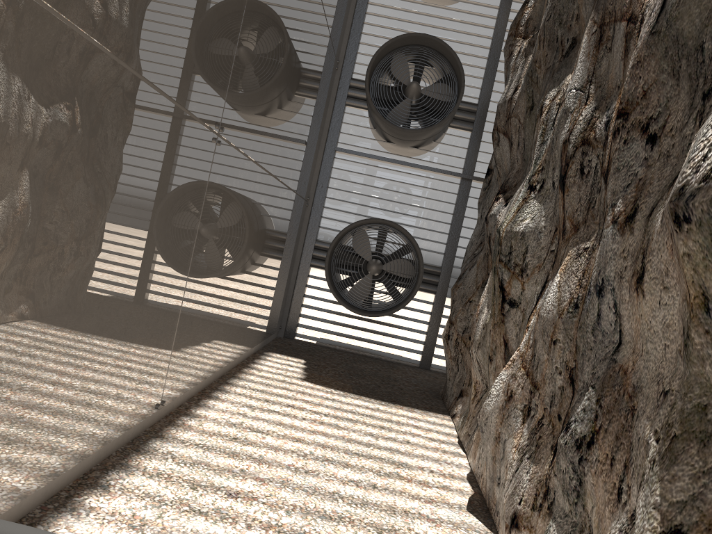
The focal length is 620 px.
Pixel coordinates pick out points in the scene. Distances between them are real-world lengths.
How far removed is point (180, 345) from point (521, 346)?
2920 millimetres

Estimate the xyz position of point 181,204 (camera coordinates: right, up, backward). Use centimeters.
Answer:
(-133, 48, -469)

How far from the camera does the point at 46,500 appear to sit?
3.60m

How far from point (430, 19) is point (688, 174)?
32.8 ft

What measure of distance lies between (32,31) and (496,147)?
7033 millimetres

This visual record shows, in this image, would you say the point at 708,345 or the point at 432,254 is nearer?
the point at 708,345

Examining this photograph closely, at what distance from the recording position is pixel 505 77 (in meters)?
8.75

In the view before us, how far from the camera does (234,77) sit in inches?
209

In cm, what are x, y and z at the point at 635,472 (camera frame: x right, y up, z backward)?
(126, -93, -278)

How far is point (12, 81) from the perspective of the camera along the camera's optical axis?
8.07ft

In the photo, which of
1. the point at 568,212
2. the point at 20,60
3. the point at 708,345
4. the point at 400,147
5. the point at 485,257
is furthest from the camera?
the point at 400,147

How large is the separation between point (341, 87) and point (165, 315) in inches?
295

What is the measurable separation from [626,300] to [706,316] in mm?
960

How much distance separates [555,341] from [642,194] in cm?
127

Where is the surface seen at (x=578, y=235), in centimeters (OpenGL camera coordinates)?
(158, 23, -439)

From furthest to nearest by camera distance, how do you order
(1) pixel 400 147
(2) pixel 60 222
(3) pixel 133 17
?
1. (1) pixel 400 147
2. (3) pixel 133 17
3. (2) pixel 60 222

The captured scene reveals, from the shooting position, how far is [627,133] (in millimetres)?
3566

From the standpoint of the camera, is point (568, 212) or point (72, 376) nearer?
point (72, 376)

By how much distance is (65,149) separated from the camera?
295 cm

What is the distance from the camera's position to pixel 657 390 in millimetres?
2732

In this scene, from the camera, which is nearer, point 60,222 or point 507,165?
point 60,222

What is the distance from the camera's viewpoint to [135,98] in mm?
3555

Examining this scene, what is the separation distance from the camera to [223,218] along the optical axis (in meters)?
5.93
